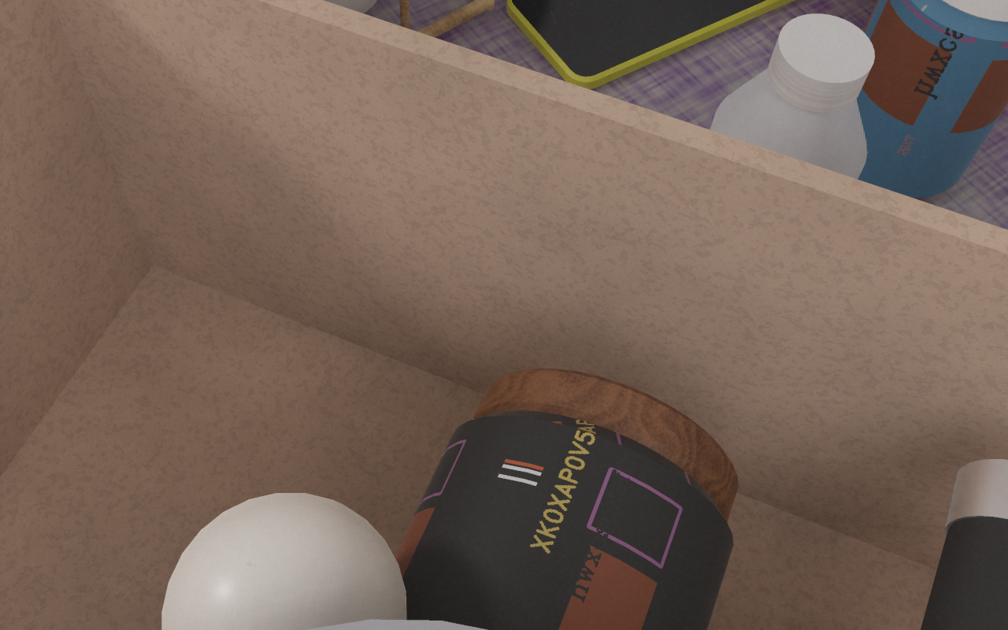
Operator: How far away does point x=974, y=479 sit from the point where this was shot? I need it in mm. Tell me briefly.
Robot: Point x=974, y=479 is at a depth of 288 mm.
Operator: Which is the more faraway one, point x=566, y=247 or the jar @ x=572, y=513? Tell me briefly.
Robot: When point x=566, y=247 and the jar @ x=572, y=513 are compared by camera distance, the farther is point x=566, y=247.
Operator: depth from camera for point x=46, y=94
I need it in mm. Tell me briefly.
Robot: From the lens, point x=46, y=94 is about 339 mm away.
